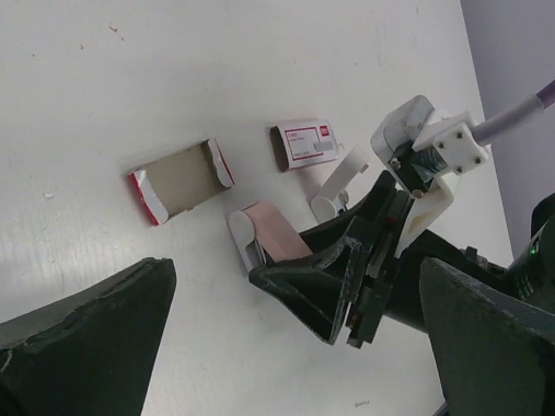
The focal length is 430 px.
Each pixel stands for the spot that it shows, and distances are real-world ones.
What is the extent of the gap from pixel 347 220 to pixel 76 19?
216 mm

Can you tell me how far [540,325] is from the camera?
8.4 cm

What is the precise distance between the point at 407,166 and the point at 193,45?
20.2cm

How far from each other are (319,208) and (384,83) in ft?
0.684

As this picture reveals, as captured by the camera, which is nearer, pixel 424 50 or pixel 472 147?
pixel 472 147

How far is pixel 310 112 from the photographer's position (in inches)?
16.04

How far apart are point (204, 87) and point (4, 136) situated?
0.464ft

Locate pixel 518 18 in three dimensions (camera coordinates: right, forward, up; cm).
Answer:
(38.6, 67.0, 30.4)

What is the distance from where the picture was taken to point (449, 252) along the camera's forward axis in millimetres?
254

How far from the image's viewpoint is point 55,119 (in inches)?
10.05

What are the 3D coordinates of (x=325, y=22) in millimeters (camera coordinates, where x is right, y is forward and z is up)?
(50, 443, 192)

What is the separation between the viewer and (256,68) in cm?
36.9

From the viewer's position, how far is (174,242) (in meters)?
0.296

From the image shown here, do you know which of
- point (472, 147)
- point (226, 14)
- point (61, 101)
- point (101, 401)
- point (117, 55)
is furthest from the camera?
point (226, 14)

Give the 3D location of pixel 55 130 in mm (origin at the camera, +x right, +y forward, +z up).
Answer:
(-130, 254, 45)

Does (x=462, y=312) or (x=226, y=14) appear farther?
(x=226, y=14)

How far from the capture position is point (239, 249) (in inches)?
13.00

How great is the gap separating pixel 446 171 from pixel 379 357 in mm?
281

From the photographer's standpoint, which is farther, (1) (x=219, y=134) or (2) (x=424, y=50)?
(2) (x=424, y=50)

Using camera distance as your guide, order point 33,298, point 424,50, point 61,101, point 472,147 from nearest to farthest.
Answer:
point 472,147 < point 33,298 < point 61,101 < point 424,50

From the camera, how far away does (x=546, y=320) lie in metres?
0.087

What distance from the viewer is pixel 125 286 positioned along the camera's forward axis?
4.50 inches

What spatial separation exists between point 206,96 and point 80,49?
92mm
